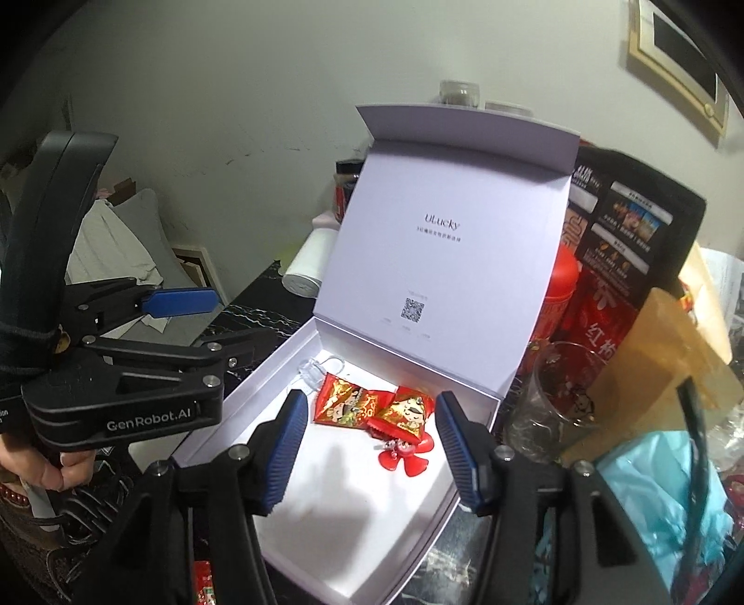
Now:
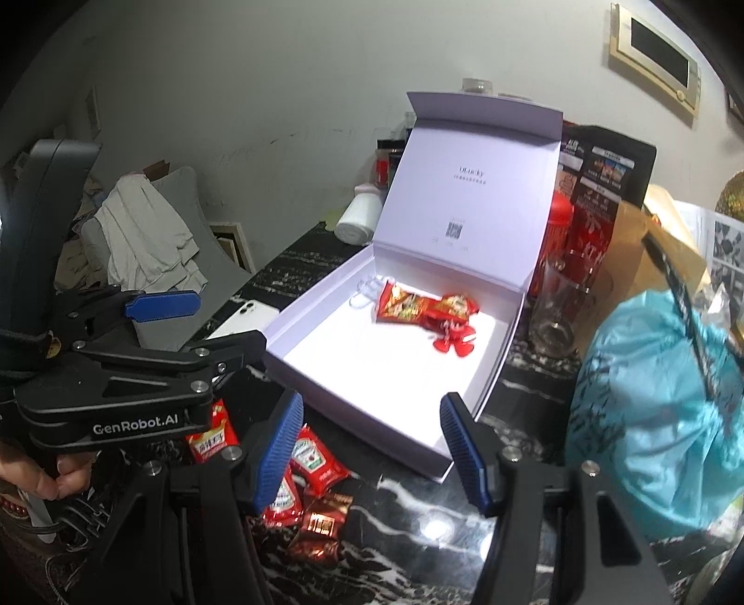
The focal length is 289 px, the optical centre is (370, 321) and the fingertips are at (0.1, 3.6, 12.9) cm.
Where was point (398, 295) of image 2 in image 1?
[341, 389]
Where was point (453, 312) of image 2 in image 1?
[403, 425]
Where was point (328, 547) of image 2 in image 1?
out of view
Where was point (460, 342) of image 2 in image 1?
[412, 458]
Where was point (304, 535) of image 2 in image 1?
out of view
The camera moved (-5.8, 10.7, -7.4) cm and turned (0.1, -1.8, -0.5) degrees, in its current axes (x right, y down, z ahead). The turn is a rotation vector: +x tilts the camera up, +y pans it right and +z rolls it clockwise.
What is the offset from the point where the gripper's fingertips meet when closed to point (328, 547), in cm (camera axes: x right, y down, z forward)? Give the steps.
In image 1: out of view, so can't triangulate
Depth ≈ 17.3 cm
Right of the camera ≈ -3.3 cm
Down from the camera ≈ 17.7 cm
Offset = (right, down, depth) - fingertips = (-3.3, 17.7, 17.3) - (0.1, 3.6, 12.9) = (-3.4, 14.1, 4.4) cm
Between the fingers? no
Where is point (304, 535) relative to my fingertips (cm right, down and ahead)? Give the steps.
In image 1: out of view, so can't triangulate
Depth ≈ 17.6 cm
Right of the camera ≈ -5.1 cm
Down from the camera ≈ 16.8 cm
Offset = (right, down, depth) - fingertips = (-5.1, 16.8, 17.6) - (0.1, 3.6, 12.9) = (-5.2, 13.2, 4.7) cm
Between the fingers? no
